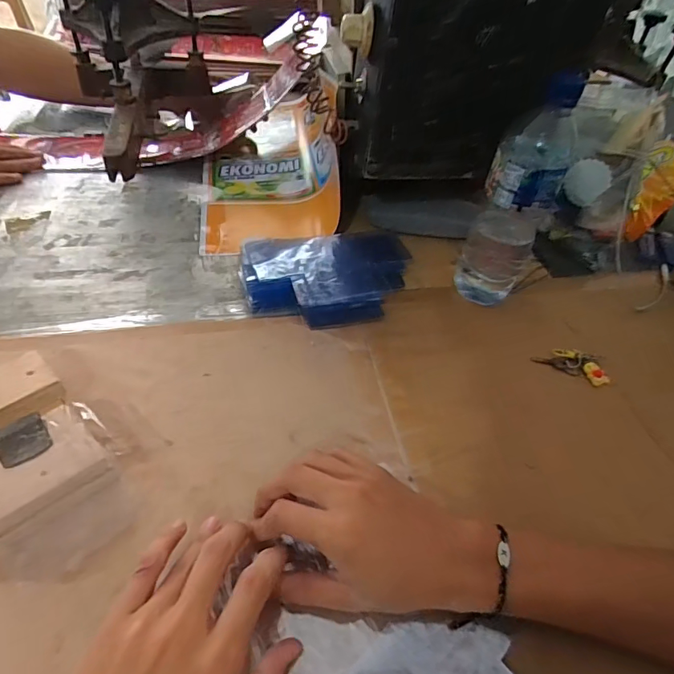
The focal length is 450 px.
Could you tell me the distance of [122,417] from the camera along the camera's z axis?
364mm

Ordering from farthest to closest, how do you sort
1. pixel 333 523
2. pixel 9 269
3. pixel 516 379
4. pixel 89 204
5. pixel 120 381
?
pixel 89 204
pixel 9 269
pixel 516 379
pixel 120 381
pixel 333 523

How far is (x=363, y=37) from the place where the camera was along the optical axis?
0.40m

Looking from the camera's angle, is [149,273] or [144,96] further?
[144,96]

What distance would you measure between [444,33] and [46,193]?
518mm

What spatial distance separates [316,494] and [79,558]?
16.3 centimetres

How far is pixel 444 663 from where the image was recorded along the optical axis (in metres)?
0.27

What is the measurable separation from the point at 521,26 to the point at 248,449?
426 mm

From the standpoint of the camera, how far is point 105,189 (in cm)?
61.2

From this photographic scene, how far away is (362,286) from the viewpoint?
448 millimetres

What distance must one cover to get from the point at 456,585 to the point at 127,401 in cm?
28.3

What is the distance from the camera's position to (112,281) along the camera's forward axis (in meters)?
0.49

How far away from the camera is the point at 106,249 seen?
0.53 m

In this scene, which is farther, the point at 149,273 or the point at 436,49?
the point at 149,273

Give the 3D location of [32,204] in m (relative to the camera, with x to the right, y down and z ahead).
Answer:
(-0.387, -0.169, 0.574)

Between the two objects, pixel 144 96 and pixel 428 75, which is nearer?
pixel 428 75

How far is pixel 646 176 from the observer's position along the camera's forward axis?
0.61 m

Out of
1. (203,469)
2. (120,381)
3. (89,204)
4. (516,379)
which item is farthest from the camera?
(89,204)

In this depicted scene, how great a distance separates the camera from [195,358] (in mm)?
414

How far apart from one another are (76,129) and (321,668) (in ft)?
2.69

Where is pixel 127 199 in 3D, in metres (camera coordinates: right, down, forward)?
(-0.279, -0.183, 0.601)

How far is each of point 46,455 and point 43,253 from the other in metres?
0.30

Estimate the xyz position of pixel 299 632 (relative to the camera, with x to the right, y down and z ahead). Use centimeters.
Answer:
(-2.3, 18.3, 27.9)
